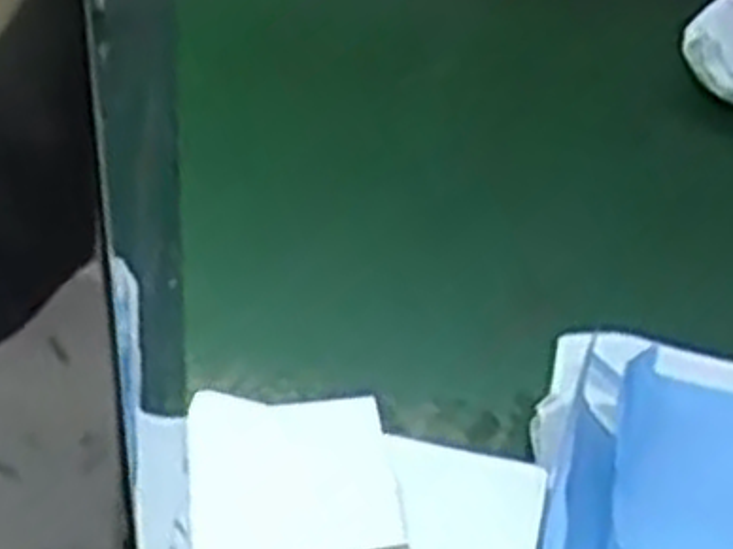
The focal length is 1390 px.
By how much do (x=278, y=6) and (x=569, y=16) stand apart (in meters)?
0.32

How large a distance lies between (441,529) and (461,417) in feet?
0.52

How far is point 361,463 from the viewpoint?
2.468ft

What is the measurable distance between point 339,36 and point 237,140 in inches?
6.53

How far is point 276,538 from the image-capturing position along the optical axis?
74.7 cm

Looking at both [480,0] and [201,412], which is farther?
[480,0]

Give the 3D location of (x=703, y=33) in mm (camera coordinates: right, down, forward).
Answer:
(285, -204, 1160)

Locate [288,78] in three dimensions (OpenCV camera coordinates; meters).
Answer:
(-0.079, -0.199, 1.404)

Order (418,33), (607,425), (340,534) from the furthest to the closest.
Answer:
(418,33)
(607,425)
(340,534)

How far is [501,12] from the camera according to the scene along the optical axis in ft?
4.13

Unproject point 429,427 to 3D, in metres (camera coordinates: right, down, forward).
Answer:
(0.040, 0.096, 0.870)

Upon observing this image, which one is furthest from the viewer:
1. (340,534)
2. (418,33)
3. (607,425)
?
(418,33)

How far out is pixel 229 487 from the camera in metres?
0.77

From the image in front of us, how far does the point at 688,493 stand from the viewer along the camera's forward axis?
0.94 metres

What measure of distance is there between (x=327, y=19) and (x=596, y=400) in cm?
62.7

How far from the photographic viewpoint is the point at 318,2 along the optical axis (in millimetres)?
1369

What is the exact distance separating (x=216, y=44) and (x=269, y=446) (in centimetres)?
74.1

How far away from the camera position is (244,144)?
144.4cm

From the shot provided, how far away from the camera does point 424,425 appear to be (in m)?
0.87

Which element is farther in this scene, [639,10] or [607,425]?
[639,10]

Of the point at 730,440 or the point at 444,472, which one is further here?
the point at 730,440

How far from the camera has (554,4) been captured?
1.22m

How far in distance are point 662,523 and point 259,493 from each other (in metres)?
0.35
